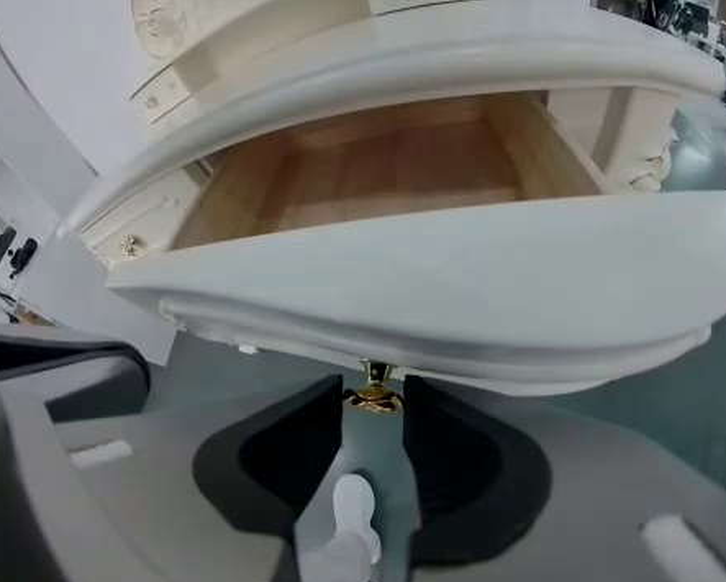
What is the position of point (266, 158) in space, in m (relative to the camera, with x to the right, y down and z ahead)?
(-0.133, -0.174, 0.293)

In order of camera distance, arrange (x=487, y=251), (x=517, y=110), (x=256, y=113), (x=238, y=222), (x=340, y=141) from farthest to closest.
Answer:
(x=340, y=141), (x=238, y=222), (x=517, y=110), (x=256, y=113), (x=487, y=251)

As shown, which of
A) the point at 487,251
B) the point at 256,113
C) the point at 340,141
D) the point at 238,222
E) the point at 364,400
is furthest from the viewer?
the point at 340,141

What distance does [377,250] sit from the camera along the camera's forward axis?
8.5 centimetres

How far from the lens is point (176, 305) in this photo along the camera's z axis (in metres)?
0.126

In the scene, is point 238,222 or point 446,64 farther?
point 238,222

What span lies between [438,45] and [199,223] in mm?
236

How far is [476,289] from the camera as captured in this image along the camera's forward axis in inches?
2.92

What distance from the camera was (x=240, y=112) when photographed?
5.40 inches

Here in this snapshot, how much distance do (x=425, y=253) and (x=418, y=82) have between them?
0.326 feet

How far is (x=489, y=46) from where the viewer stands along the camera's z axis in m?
0.078

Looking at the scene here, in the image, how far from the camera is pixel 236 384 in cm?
89.0

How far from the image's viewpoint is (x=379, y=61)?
0.319 feet

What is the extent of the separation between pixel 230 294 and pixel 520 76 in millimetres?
180

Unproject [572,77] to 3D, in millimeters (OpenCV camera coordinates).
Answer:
(115, -113, 78)

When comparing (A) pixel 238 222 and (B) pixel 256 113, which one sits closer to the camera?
(B) pixel 256 113

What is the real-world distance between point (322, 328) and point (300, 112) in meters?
0.134

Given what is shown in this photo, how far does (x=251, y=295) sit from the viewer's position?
100 millimetres

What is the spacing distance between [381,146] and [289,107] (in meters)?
0.174

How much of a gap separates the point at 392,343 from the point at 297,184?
0.869ft

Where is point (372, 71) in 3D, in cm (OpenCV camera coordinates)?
(0.4, -11.6, 10.2)

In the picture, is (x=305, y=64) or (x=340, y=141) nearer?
(x=305, y=64)

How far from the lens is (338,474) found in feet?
2.190
